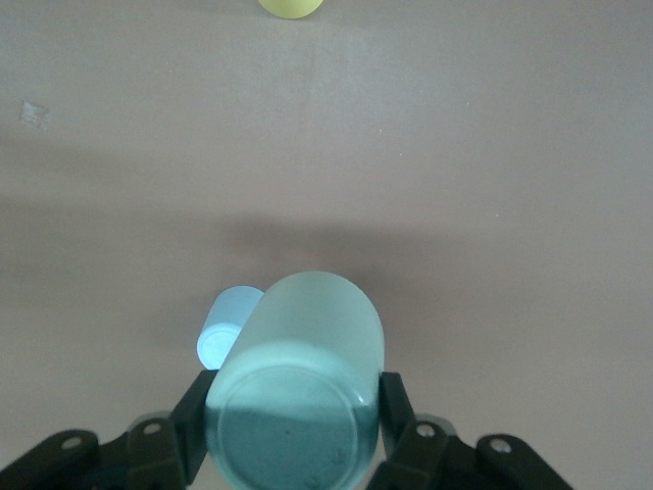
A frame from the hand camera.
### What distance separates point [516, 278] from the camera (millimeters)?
437 mm

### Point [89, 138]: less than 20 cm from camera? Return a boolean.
false

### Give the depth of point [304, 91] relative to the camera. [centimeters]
39.2 cm

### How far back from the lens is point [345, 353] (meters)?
0.130 m

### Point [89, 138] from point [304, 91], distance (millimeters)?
228 mm

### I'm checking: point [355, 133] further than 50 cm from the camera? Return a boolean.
false

